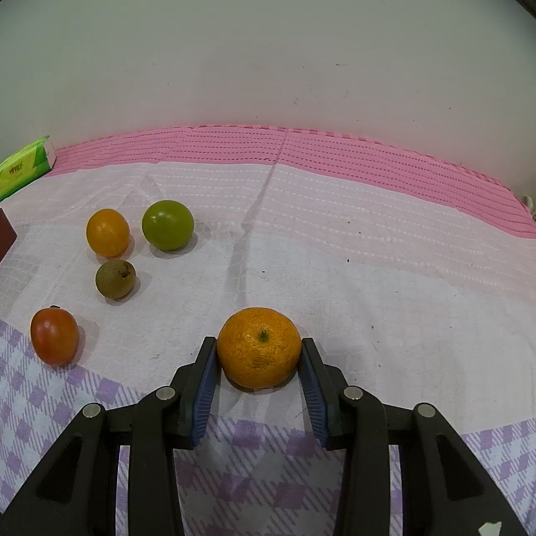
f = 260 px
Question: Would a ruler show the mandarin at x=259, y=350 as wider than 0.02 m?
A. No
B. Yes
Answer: B.

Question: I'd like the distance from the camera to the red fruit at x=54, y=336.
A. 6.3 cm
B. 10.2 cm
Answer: B.

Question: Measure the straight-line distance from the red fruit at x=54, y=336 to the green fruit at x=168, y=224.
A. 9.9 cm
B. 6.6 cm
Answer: A.

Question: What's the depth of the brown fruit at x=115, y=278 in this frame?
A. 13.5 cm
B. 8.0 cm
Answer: A.

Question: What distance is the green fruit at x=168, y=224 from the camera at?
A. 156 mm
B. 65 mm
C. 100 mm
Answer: A.

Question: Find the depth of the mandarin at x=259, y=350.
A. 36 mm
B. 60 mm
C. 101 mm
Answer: C.

